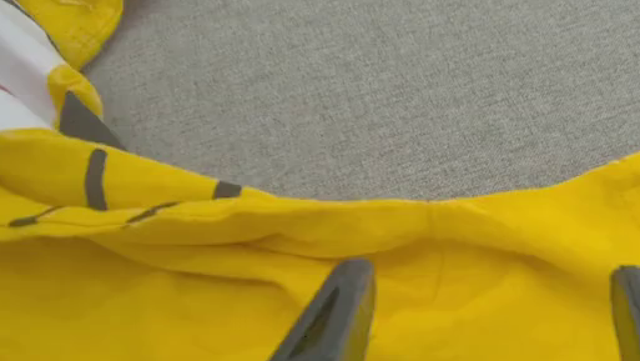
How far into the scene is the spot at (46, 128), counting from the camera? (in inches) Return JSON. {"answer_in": 7.8}
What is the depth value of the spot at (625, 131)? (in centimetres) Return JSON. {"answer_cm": 18.1}
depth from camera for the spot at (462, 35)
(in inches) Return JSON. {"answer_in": 8.8}
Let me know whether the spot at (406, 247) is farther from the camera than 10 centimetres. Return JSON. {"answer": true}
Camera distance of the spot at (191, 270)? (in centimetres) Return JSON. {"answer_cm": 18.0}
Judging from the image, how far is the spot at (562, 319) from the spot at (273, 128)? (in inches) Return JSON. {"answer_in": 4.5}
